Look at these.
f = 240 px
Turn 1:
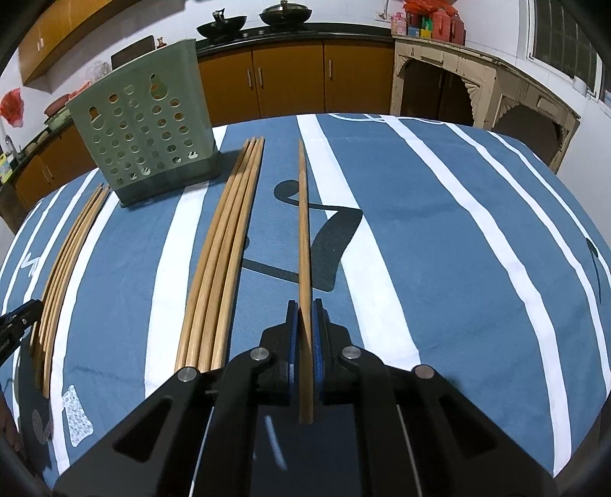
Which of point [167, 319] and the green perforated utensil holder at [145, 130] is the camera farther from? green perforated utensil holder at [145, 130]
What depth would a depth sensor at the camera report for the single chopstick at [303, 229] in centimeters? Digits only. 16.8
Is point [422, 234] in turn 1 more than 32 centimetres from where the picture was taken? Nope.
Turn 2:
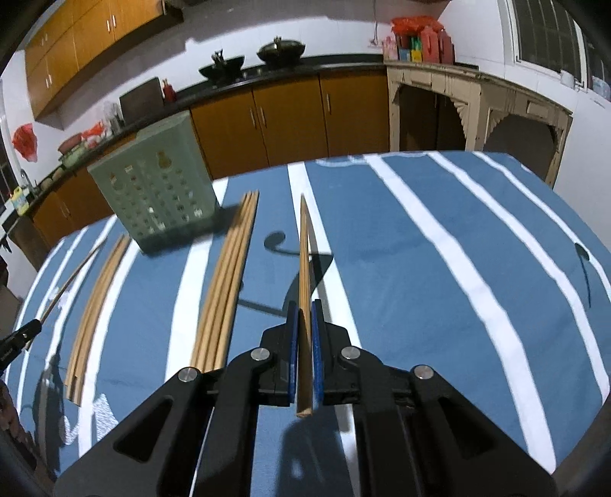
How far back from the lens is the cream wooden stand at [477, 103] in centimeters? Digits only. 49.8
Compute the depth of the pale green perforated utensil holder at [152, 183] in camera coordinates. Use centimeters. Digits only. 22.0
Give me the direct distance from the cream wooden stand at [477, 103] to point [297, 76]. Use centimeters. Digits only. 96.2
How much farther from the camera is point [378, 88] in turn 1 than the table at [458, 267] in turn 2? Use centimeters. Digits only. 95.3
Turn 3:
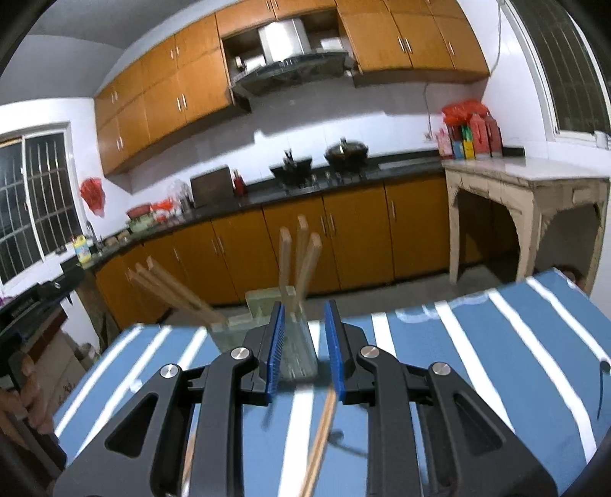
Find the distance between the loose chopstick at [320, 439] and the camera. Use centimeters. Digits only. 23.0
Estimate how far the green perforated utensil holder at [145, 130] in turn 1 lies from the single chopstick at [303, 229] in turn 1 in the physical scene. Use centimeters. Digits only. 17.5
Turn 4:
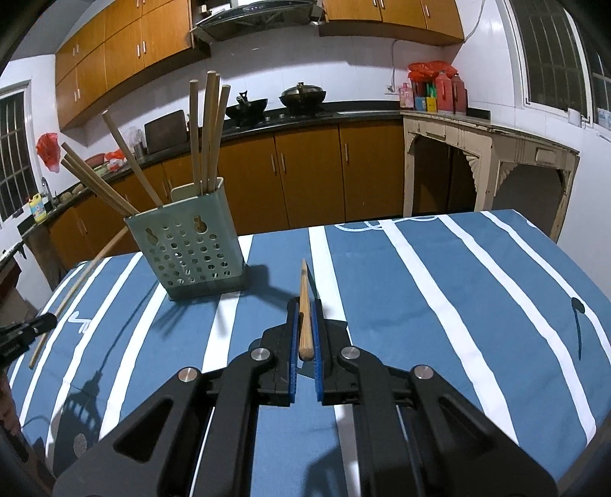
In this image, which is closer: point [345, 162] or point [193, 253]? point [193, 253]
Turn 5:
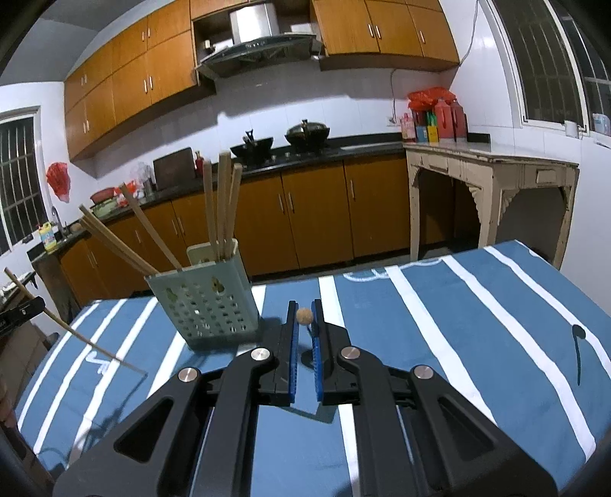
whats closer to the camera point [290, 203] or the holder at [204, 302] holder at [204, 302]
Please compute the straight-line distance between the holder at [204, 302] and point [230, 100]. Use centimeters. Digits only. 194.9
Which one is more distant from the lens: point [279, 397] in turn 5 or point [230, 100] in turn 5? point [230, 100] in turn 5
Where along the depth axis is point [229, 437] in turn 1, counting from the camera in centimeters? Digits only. 4.0
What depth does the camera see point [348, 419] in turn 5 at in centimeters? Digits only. 20.1
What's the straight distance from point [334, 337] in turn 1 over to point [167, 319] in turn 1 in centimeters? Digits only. 11.1
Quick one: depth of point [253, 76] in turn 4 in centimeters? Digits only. 149.6
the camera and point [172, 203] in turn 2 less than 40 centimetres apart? Yep.
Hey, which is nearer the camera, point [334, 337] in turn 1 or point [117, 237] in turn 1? point [334, 337] in turn 1
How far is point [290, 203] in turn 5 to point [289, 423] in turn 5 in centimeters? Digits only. 133.5
